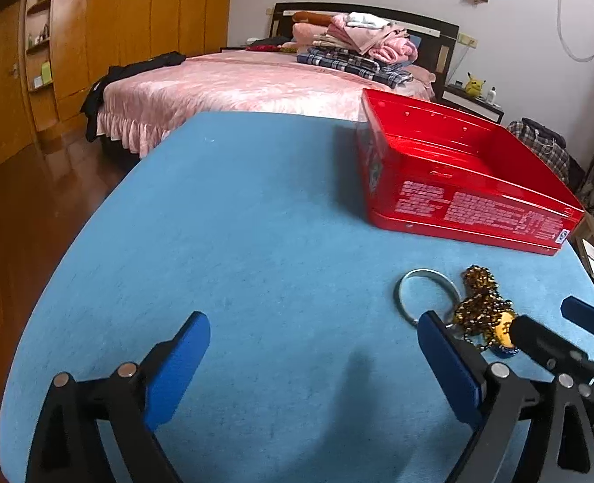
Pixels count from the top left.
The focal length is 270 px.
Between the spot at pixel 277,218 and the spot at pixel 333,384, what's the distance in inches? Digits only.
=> 5.2
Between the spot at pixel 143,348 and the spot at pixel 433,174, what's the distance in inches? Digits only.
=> 8.7
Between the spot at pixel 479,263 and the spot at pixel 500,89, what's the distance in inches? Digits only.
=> 93.3
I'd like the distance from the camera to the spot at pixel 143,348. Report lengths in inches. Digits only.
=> 5.0
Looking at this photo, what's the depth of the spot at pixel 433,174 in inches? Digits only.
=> 6.7
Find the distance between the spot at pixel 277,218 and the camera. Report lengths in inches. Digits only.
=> 8.4
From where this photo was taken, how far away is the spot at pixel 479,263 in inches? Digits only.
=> 7.5
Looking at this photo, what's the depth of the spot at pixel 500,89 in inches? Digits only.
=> 58.5
